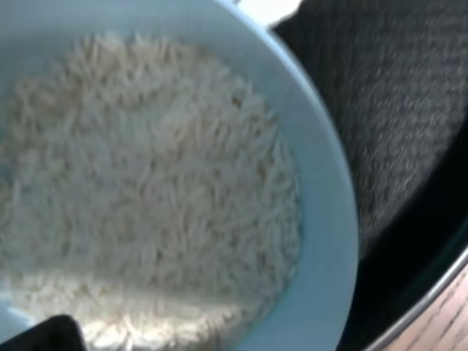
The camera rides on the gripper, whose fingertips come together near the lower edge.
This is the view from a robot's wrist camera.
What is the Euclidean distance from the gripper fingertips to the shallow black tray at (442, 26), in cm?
It's 9.5 cm.
